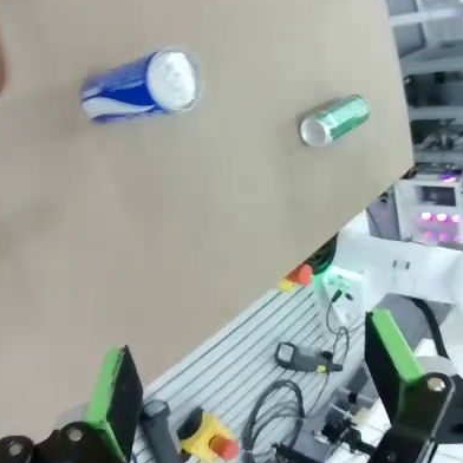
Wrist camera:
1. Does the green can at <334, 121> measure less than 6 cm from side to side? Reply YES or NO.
YES.
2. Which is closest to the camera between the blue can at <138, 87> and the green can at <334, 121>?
blue can
